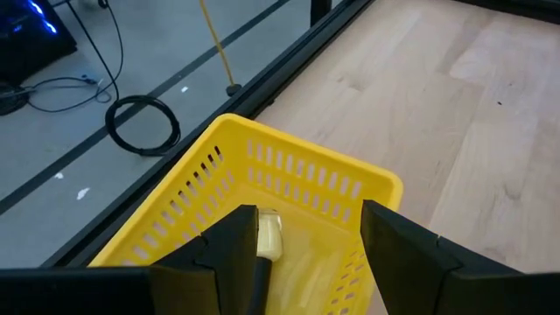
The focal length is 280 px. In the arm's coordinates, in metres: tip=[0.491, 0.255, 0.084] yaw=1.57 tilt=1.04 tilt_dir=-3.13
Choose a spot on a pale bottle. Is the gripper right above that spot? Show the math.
Pale bottle: at (268, 235)
Spot straight below the gripper: (303, 275)
Offset right in the image ≈ -0.021 m
Offset up in the image ≈ 0.017 m
Image right, in the arm's axes = (cos(yaw), sin(yaw)) = (cos(1.57), sin(1.57)) = (0.001, 1.000)
Image up, in the arm's axes = (-sin(yaw), cos(yaw)) = (-1.000, 0.001)
Move = offset right × image right + offset up × image up = -0.021 × (0.001, 1.000) + 0.017 × (-1.000, 0.001) = (-0.017, -0.021) m
Goal = tip + move = (0.491, 0.255) + (-0.017, -0.021) = (0.474, 0.234) m
Length of the move = √((-0.017)² + (-0.021)²) = 0.027 m
Lined up (within 0.02 m)? 0.027 ≥ 0.02, so no
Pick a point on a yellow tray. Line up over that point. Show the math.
Yellow tray: at (297, 189)
Spot straight below the gripper: (303, 275)
Offset right in the image ≈ -0.002 m
Offset up in the image ≈ 0.046 m
Image right, in the arm's axes = (cos(yaw), sin(yaw)) = (cos(1.57), sin(1.57)) = (0.001, 1.000)
Image up, in the arm's axes = (-sin(yaw), cos(yaw)) = (-1.000, 0.001)
Move = offset right × image right + offset up × image up = -0.002 × (0.001, 1.000) + 0.046 × (-1.000, 0.001) = (-0.046, -0.002) m
Goal = tip + move = (0.491, 0.255) + (-0.046, -0.002) = (0.445, 0.253) m
Length of the move = √((-0.046)² + (-0.002)²) = 0.046 m
Lined up before moving (within 0.02 m)? 0.046 ≥ 0.02, so no
